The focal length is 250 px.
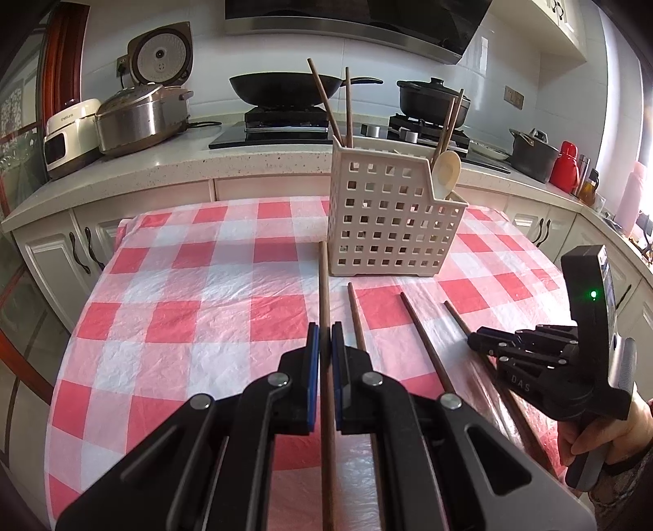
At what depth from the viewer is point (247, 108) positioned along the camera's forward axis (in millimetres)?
796

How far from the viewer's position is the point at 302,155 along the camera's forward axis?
15.63 inches

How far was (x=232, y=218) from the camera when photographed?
0.39 metres

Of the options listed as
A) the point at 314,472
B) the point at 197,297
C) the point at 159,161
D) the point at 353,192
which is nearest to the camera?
the point at 314,472

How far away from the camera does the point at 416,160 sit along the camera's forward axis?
0.674 feet

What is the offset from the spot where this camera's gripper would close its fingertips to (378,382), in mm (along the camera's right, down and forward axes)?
(17, 2, -57)

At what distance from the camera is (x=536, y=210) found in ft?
2.01

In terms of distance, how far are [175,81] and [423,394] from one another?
106.0cm

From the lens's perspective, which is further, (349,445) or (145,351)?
(145,351)

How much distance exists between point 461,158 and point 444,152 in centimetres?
40.3

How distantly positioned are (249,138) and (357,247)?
37.7cm

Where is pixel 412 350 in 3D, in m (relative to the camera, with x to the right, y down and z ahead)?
(0.082, 0.077, 0.221)

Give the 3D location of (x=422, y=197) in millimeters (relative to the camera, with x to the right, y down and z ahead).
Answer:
(98, -71, 234)

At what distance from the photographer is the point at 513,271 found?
1.106 ft

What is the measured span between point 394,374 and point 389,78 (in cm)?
107.5

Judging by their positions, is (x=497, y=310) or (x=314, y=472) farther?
(x=497, y=310)

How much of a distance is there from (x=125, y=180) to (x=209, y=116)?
23.75 inches

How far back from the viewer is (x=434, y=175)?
26.8 cm

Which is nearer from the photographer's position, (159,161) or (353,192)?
(353,192)

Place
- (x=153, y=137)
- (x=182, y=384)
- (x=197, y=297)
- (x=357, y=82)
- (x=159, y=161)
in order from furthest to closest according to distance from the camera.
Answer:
1. (x=357, y=82)
2. (x=153, y=137)
3. (x=159, y=161)
4. (x=197, y=297)
5. (x=182, y=384)

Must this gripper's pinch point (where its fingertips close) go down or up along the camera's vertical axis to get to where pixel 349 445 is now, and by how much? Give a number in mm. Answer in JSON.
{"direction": "down", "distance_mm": 94}

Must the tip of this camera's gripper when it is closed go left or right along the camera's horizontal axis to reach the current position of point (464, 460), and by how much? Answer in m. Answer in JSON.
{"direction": "right", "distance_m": 0.033}

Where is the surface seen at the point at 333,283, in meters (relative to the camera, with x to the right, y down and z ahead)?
(0.009, 0.016, 0.288)

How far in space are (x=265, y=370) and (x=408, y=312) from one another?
158mm

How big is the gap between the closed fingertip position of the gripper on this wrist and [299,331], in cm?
10.6

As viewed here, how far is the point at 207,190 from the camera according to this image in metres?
0.42

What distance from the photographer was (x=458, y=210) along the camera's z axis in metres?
0.24
